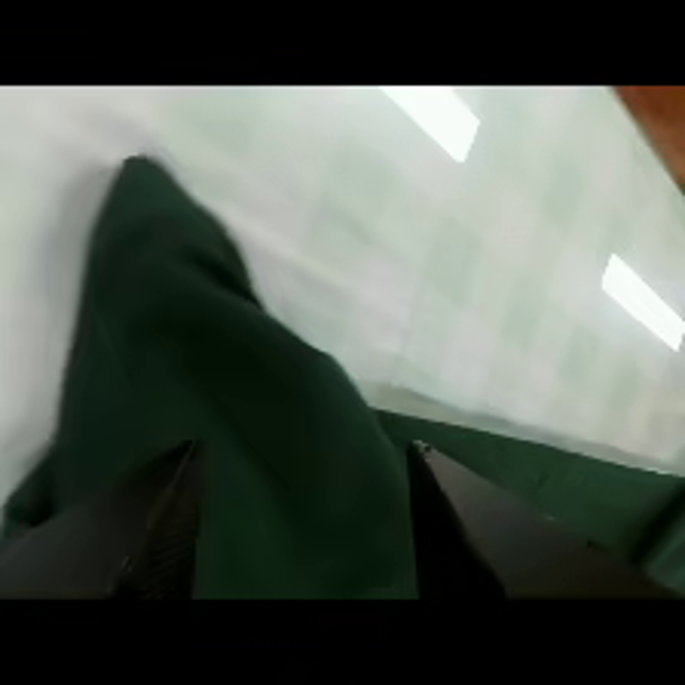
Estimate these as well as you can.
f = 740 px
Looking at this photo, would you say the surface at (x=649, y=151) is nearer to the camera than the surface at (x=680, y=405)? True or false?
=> True.
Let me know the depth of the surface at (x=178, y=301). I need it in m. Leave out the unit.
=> 0.256
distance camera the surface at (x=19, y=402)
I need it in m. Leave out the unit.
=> 0.243
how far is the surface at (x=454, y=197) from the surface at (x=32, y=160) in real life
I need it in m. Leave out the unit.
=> 0.213
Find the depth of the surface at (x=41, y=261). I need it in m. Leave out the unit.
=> 0.239
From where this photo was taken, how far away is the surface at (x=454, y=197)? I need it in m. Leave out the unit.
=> 0.372
